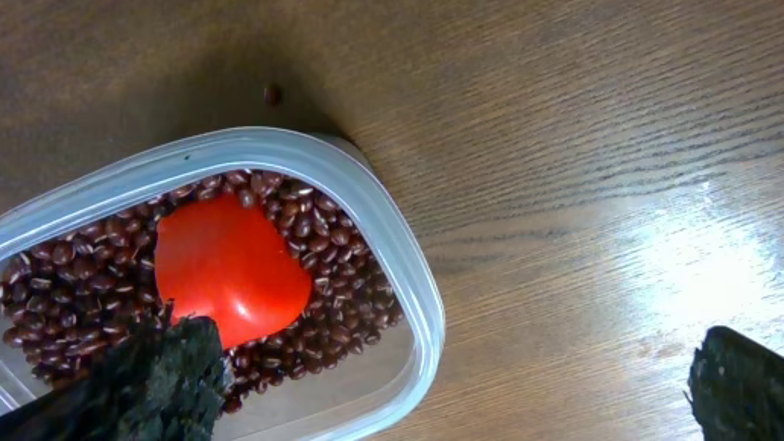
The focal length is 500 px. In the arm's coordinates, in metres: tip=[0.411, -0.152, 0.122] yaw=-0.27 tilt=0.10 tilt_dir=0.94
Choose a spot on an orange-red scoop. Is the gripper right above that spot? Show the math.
Orange-red scoop: pixel (231, 279)
Where the gripper would land: (456, 149)
Error right in the picture ≈ -0.078 m
Error up in the picture ≈ -0.029 m
Picture right, in the arm's axes = (cos(yaw), sin(yaw)) = (cos(-0.27), sin(-0.27)) = (0.964, -0.267)
Picture up, in the arm's axes = (-sin(yaw), cos(yaw)) = (0.267, 0.964)
Move = error right * picture right + error up * picture up = -0.078 * (0.964, -0.267) + (-0.029) * (0.267, 0.964) = (-0.083, -0.007) m
Target = tip + move = (0.411, -0.152) + (-0.083, -0.007) = (0.328, -0.159) m
Length of the move = sqrt((-0.083)^2 + (-0.007)^2) = 0.083 m
Lined up (within 0.02 m)? 0.083 >= 0.02, so no
